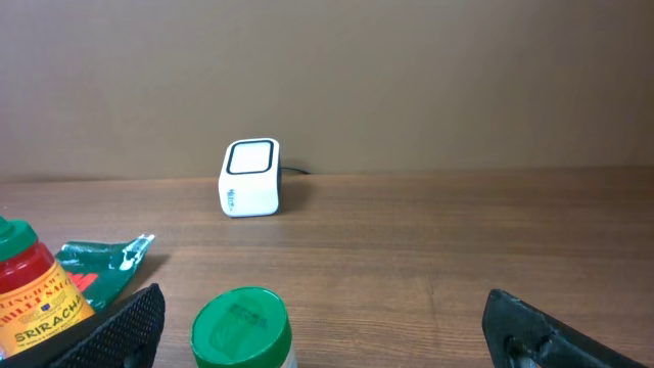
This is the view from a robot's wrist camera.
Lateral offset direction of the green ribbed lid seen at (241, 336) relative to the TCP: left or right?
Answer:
Left.
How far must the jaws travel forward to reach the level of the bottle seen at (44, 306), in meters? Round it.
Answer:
0.10 m.
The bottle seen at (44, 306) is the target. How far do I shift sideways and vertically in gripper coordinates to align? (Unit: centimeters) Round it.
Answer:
Left by 19 cm, then down by 10 cm.
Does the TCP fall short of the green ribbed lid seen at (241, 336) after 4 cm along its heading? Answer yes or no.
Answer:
Yes.
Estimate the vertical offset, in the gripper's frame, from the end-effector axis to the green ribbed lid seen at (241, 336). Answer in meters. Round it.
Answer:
Down by 0.11 m.
